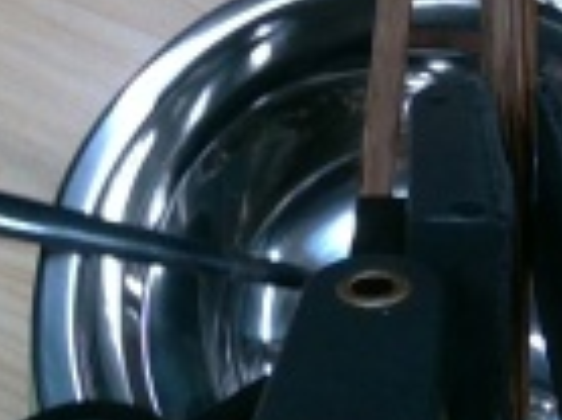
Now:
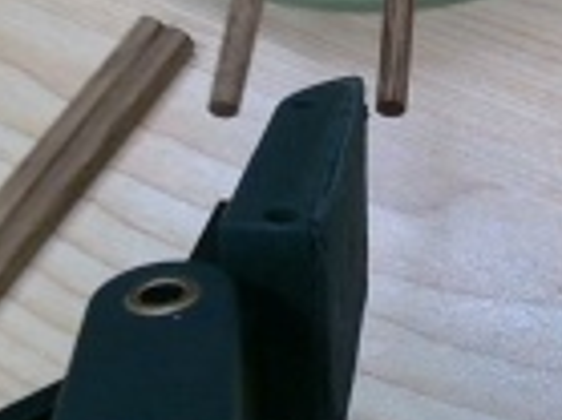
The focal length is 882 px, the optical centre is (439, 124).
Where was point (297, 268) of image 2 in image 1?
on the gripper
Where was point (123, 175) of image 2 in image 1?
out of view
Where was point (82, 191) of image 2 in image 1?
out of view
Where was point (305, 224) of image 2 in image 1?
on the gripper
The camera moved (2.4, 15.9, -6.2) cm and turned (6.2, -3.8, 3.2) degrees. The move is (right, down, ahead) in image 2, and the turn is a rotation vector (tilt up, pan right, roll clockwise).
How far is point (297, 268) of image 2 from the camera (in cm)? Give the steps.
Match in image 1: it moves with the camera, so can't triangulate
Estimated depth ≈ 7.2 cm
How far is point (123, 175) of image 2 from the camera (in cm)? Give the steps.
Match in image 1: out of view, so can't triangulate
Estimated depth ≈ 18.7 cm
